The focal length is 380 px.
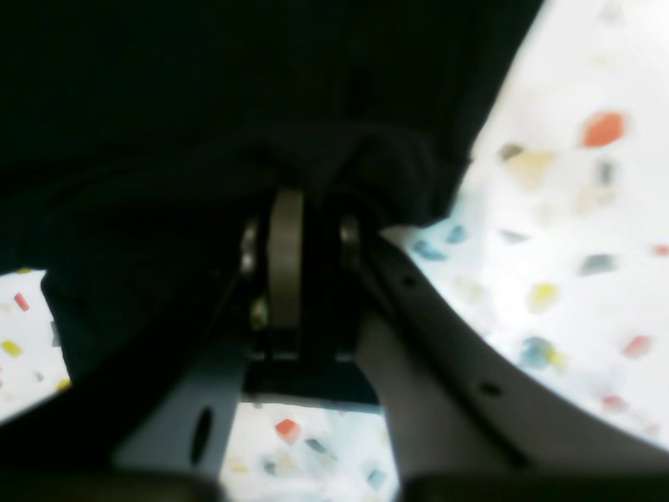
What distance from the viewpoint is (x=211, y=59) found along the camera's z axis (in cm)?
12.4

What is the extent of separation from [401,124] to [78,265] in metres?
0.14

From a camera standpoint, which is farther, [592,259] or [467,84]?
[592,259]

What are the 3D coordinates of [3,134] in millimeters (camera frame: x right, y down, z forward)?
(-134, -47, 145)

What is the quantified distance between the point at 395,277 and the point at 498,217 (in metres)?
0.07

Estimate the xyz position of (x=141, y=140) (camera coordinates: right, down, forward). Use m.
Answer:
(-0.071, -0.041, 0.136)

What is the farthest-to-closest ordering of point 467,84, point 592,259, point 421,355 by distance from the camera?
point 592,259 > point 467,84 > point 421,355

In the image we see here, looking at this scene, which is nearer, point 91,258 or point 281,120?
point 281,120

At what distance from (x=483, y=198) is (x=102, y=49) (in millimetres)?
143

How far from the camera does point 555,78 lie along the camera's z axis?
123 millimetres

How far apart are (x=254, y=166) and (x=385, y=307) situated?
7.6cm

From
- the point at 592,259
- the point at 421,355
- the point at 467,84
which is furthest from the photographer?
the point at 592,259

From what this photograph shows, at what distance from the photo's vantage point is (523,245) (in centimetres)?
14.0

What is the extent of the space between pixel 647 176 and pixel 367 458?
0.15 metres

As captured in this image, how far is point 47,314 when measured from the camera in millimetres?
173

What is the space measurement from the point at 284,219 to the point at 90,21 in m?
0.10

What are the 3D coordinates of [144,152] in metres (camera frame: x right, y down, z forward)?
(-0.070, -0.036, 0.137)

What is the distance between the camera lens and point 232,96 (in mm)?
127

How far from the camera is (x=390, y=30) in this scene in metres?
0.11

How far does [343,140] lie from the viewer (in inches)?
4.75

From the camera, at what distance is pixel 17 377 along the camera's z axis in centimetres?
19.4

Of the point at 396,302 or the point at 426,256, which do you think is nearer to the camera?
the point at 396,302

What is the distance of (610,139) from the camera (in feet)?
0.41
